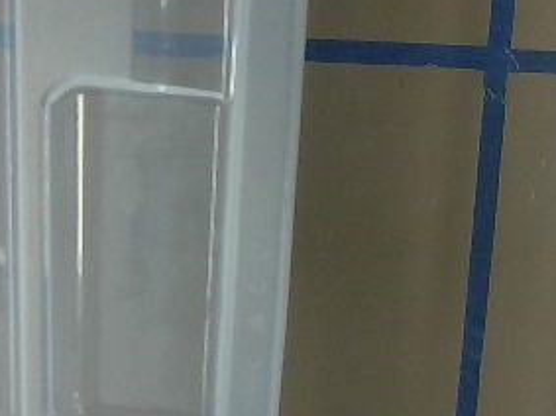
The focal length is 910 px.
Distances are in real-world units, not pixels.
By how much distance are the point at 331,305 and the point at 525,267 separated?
0.091m

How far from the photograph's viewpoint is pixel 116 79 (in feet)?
1.286

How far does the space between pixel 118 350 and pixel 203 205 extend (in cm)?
8.1

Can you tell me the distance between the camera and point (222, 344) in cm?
21.7

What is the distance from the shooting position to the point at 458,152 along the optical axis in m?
0.391

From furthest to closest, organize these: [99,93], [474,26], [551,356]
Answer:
[551,356] > [99,93] > [474,26]

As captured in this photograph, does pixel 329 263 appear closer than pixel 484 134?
No

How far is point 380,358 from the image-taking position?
1.409 feet

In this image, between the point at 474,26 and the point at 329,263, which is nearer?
the point at 474,26

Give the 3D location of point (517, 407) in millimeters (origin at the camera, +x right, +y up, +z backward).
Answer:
(115, -96, -434)

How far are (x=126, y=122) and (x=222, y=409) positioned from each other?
0.195 meters

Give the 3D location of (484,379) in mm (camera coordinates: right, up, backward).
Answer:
(98, -82, -430)

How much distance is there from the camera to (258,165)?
0.205 m

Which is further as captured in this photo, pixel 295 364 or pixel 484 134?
pixel 295 364

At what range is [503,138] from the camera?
38.7 centimetres

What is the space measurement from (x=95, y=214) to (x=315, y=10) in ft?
0.432

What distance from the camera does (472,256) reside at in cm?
40.8

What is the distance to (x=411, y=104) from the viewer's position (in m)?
0.385

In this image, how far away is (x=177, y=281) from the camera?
42.3 cm

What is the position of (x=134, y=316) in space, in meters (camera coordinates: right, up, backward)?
(-0.063, -0.049, -0.431)

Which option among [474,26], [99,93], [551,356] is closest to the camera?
[474,26]

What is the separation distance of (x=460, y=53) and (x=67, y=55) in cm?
16.3

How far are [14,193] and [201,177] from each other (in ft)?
0.260
